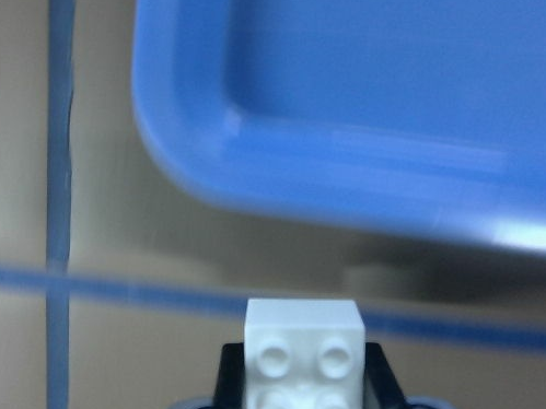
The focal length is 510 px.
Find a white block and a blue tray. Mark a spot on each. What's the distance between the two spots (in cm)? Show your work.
White block: pixel (303, 343), depth ≈ 13.4 cm
Blue tray: pixel (406, 79), depth ≈ 19.7 cm
Offset in the image plane ≈ 9.4 cm
Depth offset = 19.7 - 13.4 = 6.3 cm
Straight-line distance = sqrt(offset in the image plane^2 + depth offset^2) = sqrt(9.4^2 + 6.3^2) = 11.3 cm
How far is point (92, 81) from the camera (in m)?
0.212
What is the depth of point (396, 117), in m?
0.200
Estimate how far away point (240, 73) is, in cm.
20.4
